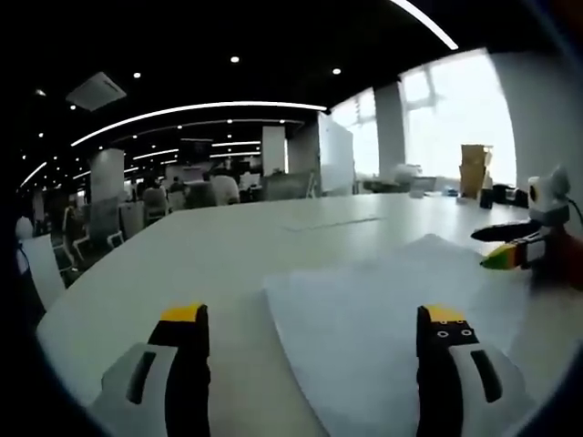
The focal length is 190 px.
Seen from the camera, the white table at [209, 255] lies at a depth of 0.29 m.
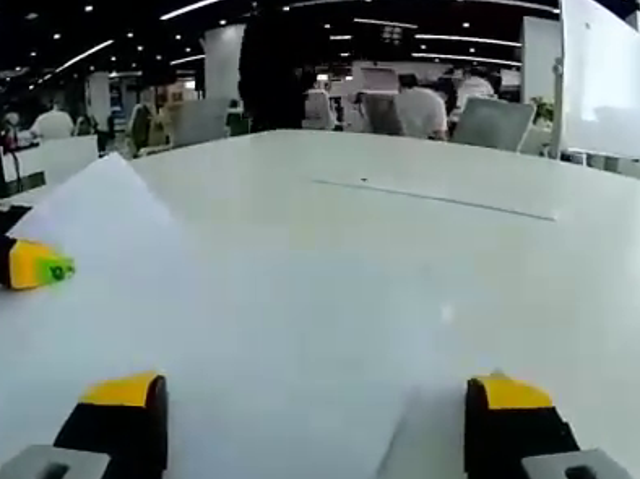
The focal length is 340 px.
Seen from the camera, the papers at [202, 322] lies at a depth of 0.16 m.
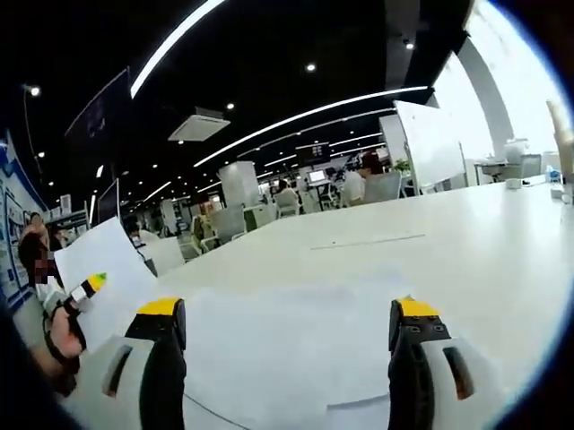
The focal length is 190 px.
Seen from the camera, the spot at [351, 96] lies at a depth of 3.39 m.
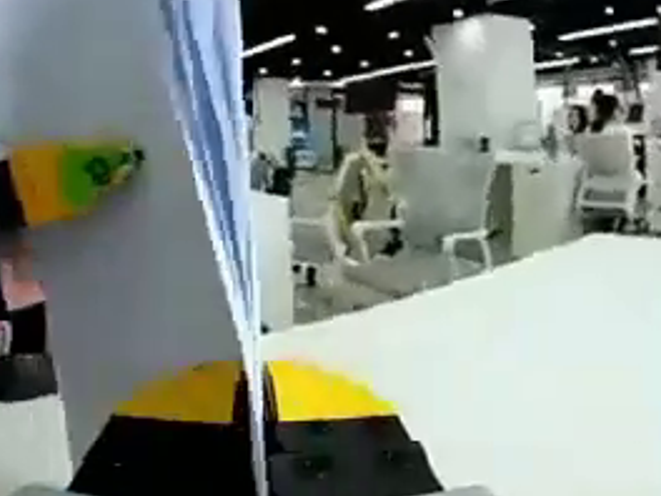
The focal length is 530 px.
Seen from the camera, the spot at [176, 244] lies at a depth of 0.20 m.
